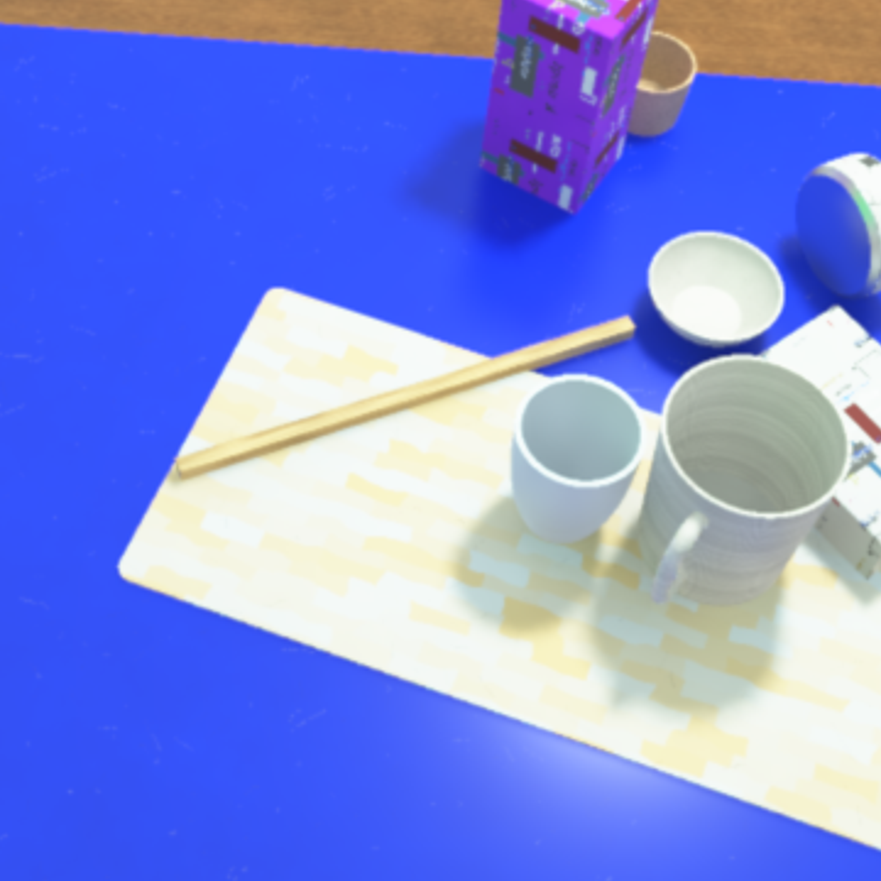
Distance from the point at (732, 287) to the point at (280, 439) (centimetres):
30 centimetres
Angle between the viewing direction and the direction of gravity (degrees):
33°
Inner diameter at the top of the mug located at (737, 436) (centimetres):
9 centimetres
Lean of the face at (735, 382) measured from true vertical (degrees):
3°
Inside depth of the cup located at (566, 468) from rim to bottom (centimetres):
8 centimetres
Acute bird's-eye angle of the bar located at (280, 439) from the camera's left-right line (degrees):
24°
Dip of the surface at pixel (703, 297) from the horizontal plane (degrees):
3°
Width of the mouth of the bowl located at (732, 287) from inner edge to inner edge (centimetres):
8 centimetres
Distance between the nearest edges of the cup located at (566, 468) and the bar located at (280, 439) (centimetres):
7 centimetres
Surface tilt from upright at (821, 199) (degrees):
0°
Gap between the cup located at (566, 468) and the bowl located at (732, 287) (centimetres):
10 centimetres
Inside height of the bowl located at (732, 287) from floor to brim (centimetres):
3 centimetres
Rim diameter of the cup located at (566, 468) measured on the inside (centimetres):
6 centimetres
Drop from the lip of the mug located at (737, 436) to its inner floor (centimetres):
10 centimetres
